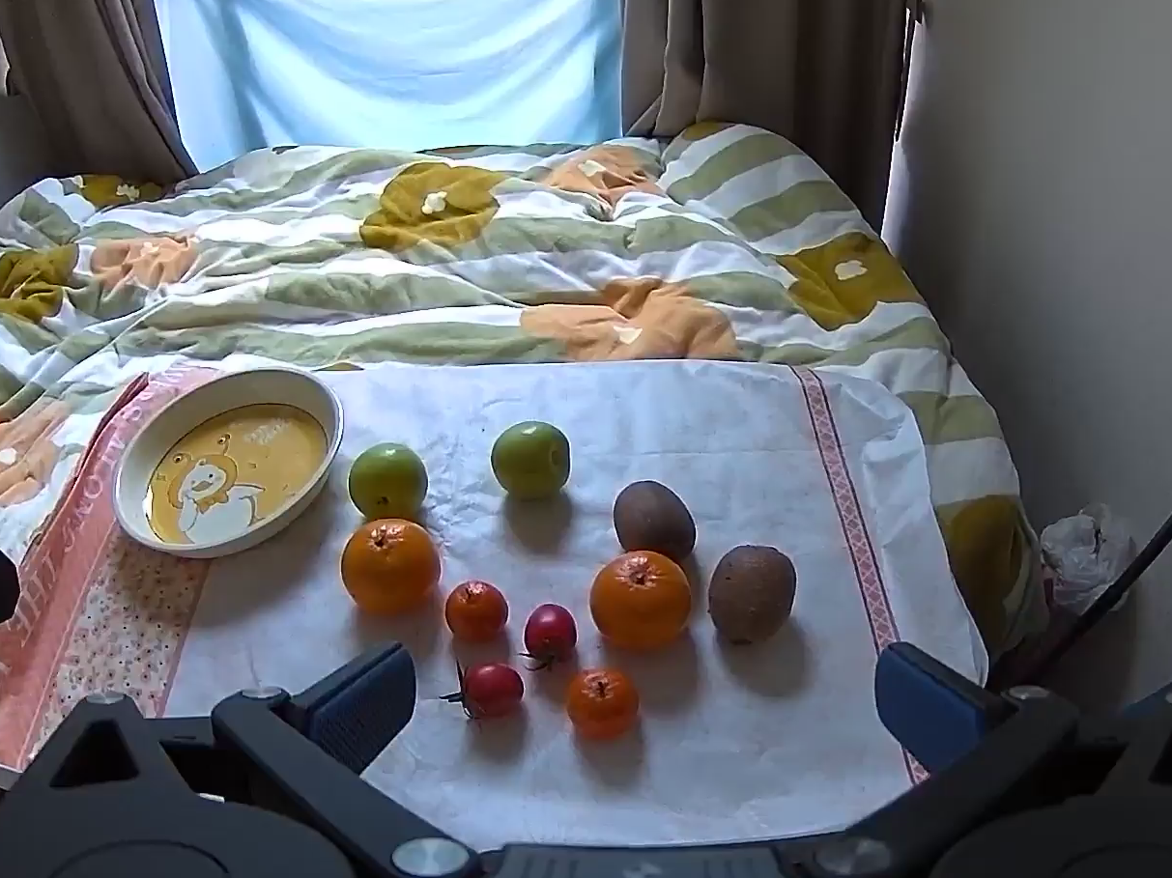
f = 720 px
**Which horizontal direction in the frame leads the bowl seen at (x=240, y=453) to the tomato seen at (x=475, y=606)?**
right

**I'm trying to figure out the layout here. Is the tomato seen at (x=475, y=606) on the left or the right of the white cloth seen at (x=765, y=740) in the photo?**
left

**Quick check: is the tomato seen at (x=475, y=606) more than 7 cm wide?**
no

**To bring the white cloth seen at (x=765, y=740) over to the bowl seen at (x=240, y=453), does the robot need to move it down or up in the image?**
up

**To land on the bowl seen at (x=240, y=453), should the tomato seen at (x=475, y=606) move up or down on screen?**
up

